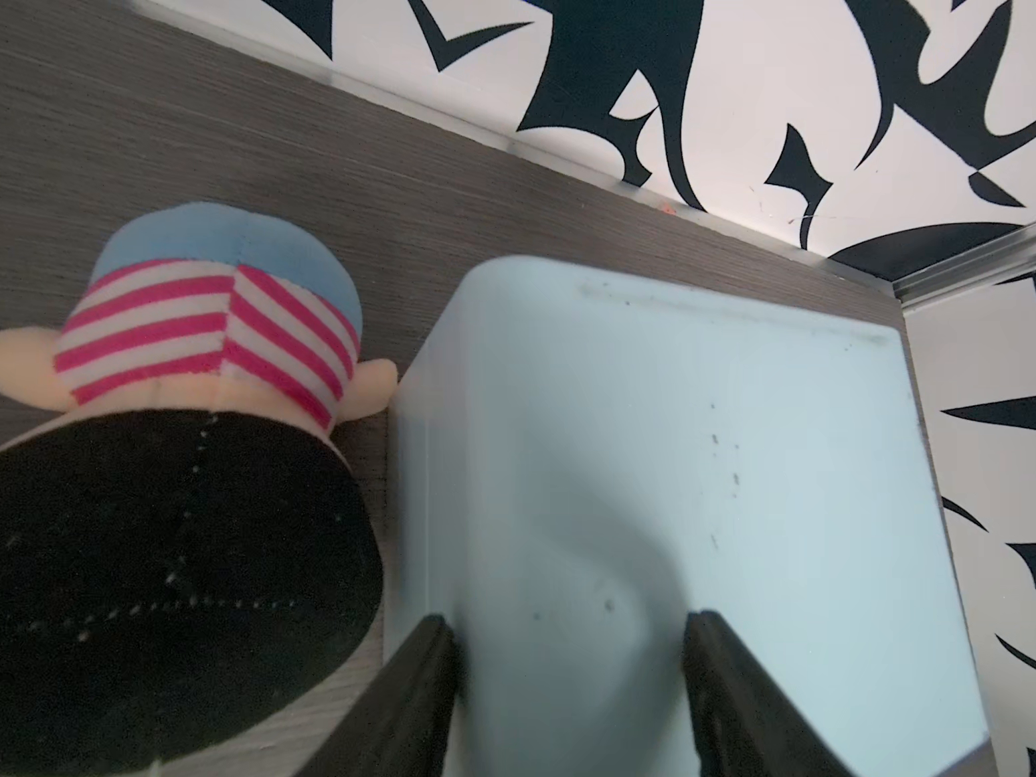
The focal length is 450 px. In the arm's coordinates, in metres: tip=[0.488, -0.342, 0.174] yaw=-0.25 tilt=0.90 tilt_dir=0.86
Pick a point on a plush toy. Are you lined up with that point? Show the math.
Plush toy: at (146, 561)
Going straight down, the gripper lands at: (560, 641)
Gap right in the image ≈ -0.083 m
Gap up in the image ≈ 0.016 m
Image right, in the arm's axes = (cos(yaw), sin(yaw)) = (cos(-0.25), sin(-0.25)) = (0.969, -0.247)
Image up, in the arm's axes = (-sin(yaw), cos(yaw)) = (0.247, 0.969)
Move = gap right × image right + gap up × image up = -0.083 × (0.969, -0.247) + 0.016 × (0.247, 0.969) = (-0.076, 0.036) m
Target = tip + move = (0.488, -0.342) + (-0.076, 0.036) = (0.412, -0.306) m
Distance to move = √((-0.076)² + 0.036²) = 0.084 m
Lined up (within 0.02 m)? 0.084 ≥ 0.02, so no
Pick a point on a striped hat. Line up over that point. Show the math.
Striped hat: at (217, 291)
Going straight down, the gripper lands at: (560, 641)
Gap right in the image ≈ -0.086 m
Gap up in the image ≈ 0.094 m
Image right, in the arm's axes = (cos(yaw), sin(yaw)) = (cos(-0.25), sin(-0.25)) = (0.969, -0.247)
Image up, in the arm's axes = (-sin(yaw), cos(yaw)) = (0.247, 0.969)
Move = gap right × image right + gap up × image up = -0.086 × (0.969, -0.247) + 0.094 × (0.247, 0.969) = (-0.060, 0.112) m
Target = tip + move = (0.488, -0.342) + (-0.060, 0.112) = (0.428, -0.230) m
Distance to move = √((-0.060)² + 0.112²) = 0.127 m
Lined up already (within 0.02 m)? 0.127 ≥ 0.02, so no
